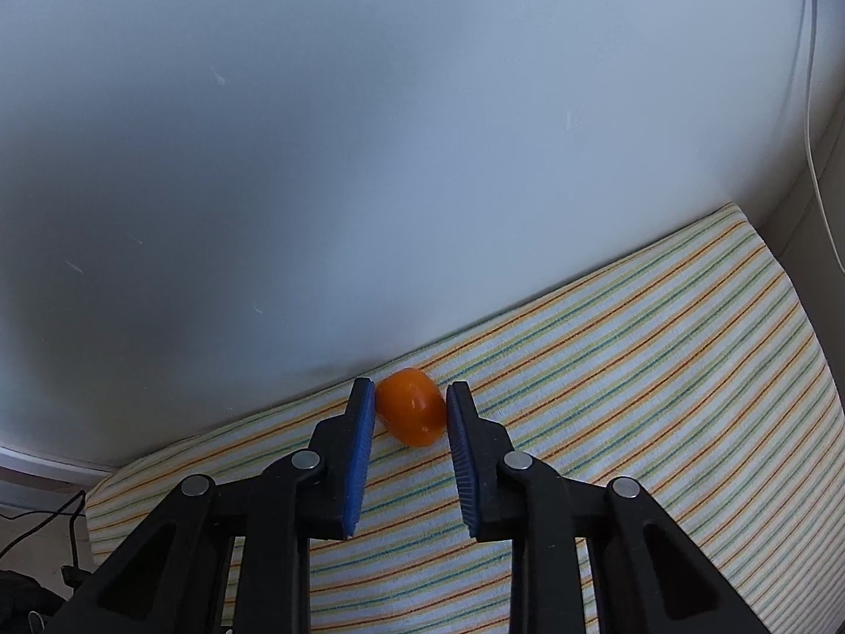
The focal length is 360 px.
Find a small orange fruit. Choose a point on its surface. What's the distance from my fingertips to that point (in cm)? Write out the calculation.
Where the fingertips would meet: pixel (408, 400), depth: about 12.9 cm
Small orange fruit: pixel (410, 414), depth: about 11.3 cm
Ahead = object depth - fingertip depth = 11.3 - 12.9 = -1.6 cm
Right of the fingertips: about 0.1 cm
Down from the fingertips: about 0.0 cm
Total distance = sqrt(ahead^2 + right^2 + down^2) = sqrt((-1.6)^2 + 0.1^2 + 0.0^2) = 1.6 cm
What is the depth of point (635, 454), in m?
0.093
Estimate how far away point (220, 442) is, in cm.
12.8
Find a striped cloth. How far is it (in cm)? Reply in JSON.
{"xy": [640, 429], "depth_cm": 9.6}
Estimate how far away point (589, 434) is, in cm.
10.0
